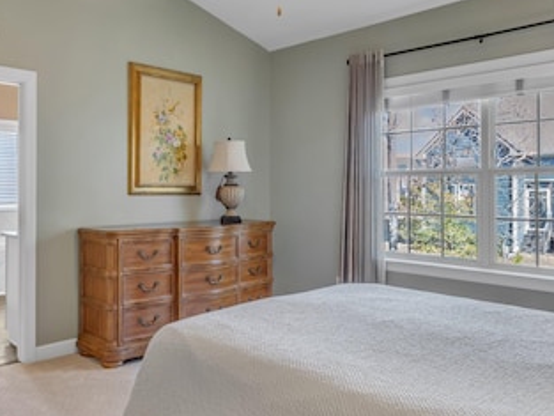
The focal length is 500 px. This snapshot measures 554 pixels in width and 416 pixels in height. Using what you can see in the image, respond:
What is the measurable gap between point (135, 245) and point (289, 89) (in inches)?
95.6

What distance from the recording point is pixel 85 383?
3141mm

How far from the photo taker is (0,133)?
5.96 m

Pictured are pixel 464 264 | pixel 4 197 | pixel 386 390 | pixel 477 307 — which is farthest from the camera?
pixel 4 197

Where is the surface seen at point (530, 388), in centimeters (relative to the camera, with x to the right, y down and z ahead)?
(61, 45, 147)

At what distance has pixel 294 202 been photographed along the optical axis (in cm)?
508

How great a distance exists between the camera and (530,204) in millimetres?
4062

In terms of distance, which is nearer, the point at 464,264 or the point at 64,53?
the point at 64,53

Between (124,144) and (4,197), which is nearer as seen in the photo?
(124,144)

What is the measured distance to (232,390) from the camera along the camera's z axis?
1.58m

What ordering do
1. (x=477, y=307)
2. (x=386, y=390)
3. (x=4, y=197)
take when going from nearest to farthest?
(x=386, y=390) < (x=477, y=307) < (x=4, y=197)

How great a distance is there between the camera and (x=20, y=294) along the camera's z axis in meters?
3.41

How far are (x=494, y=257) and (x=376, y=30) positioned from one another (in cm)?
205

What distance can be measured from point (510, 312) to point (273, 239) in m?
3.08

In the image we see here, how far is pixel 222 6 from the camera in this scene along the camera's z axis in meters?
4.44

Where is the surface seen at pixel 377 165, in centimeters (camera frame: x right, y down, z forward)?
(78, -36, 445)

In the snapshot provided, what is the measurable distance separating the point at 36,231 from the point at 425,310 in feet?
8.49

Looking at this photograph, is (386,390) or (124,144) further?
(124,144)

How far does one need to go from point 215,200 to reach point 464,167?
6.79 feet

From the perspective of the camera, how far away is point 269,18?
15.0 feet

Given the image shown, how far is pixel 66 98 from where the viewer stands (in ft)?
11.6

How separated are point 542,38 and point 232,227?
2.51 m

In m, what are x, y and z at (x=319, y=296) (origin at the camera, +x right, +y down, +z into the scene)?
(0.17, 0.40, 2.39)
